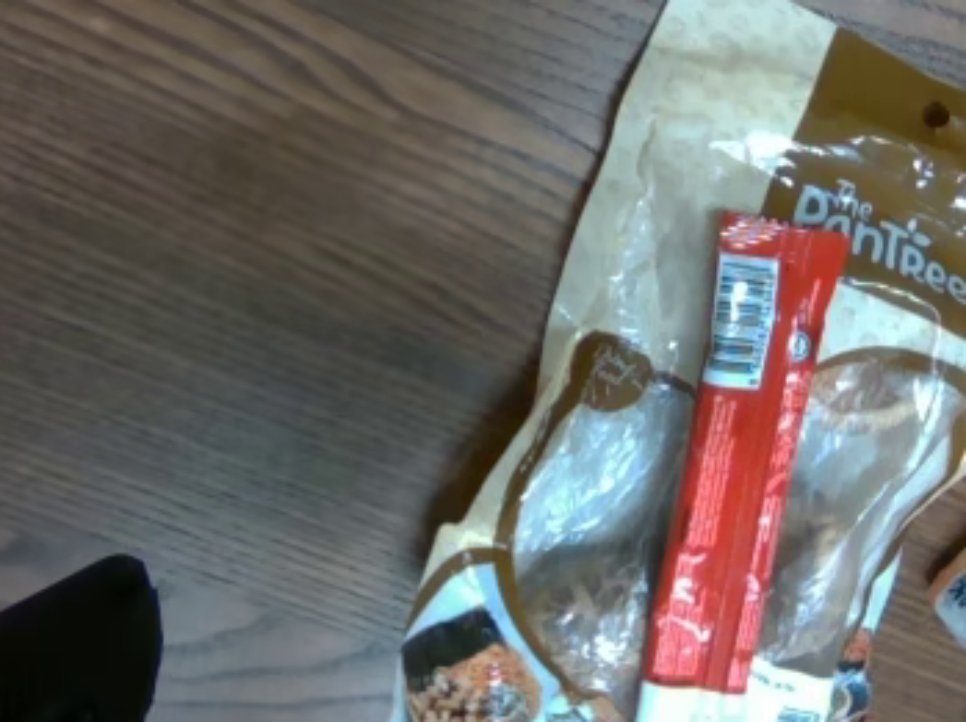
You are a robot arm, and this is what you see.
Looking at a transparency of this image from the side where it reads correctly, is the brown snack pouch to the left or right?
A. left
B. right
B
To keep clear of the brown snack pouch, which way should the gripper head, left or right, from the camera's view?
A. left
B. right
A
